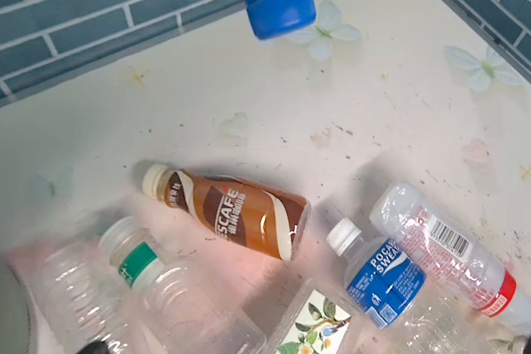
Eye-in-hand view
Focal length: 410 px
### If the two objects were slid sideways until they lined up along the camera's line of sight, which would be blocked from view, the blue cap @ (282, 10) or the brown bottle @ (253, 214)? Format: JSON
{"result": "the brown bottle"}

### Suppose a lens blur is added that grows stronger with distance from the camera. Which of the brown bottle @ (253, 214) or the blue cap @ (282, 10) would be less blurred? Format: JSON
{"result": "the blue cap"}

